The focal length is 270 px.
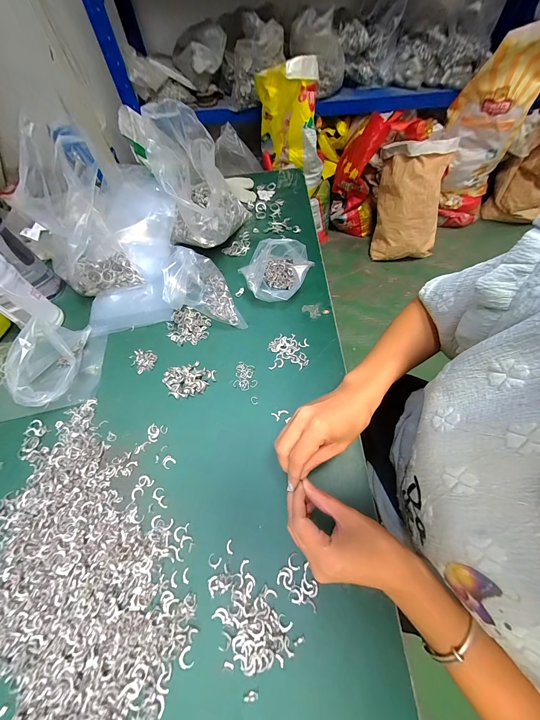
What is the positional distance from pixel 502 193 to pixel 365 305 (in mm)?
1048

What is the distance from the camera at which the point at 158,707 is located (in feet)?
0.817

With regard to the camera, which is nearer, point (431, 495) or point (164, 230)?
point (431, 495)

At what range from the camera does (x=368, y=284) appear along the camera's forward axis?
1.531m

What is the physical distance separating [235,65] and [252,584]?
6.825 ft

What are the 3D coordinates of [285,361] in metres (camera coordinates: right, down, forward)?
(0.024, 0.002, 0.420)

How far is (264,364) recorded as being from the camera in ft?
1.377

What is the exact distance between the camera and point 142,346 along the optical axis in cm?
45.2

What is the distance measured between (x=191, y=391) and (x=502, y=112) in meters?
1.853

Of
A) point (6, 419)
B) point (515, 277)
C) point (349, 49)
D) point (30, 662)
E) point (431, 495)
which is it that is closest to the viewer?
point (515, 277)

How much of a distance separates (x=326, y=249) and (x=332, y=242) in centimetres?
6.2

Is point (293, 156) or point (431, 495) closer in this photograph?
point (431, 495)

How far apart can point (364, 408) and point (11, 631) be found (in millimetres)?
433

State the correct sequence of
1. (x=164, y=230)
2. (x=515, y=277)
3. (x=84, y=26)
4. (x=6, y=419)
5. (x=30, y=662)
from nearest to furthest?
(x=515, y=277)
(x=30, y=662)
(x=6, y=419)
(x=164, y=230)
(x=84, y=26)

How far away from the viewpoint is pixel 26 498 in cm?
33.9

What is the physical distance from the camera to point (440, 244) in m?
1.553

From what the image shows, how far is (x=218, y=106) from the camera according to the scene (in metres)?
1.482

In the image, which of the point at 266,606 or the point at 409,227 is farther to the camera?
the point at 409,227

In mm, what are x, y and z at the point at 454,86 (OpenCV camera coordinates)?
(935, -1390, 1366)

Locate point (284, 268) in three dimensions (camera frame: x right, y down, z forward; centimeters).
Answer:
(2.6, -16.8, 49.2)

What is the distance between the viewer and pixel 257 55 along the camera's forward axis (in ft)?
4.276

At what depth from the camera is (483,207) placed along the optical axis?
162.1cm

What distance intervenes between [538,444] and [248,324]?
377 mm
